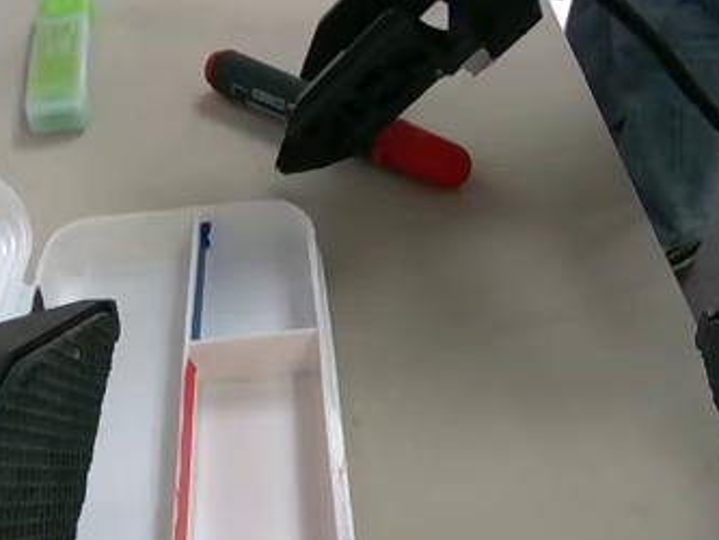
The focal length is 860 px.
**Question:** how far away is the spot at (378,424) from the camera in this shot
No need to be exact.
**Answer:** 23 centimetres

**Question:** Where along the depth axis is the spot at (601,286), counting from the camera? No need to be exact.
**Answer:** 27 centimetres

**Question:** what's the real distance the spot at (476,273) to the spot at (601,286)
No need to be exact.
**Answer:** 4 centimetres

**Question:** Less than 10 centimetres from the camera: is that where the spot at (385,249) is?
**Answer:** No

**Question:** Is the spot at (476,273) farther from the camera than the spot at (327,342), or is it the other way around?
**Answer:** The spot at (476,273)

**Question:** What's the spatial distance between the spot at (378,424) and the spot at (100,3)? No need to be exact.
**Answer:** 29 centimetres

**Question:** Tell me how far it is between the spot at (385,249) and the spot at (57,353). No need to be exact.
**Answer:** 21 centimetres

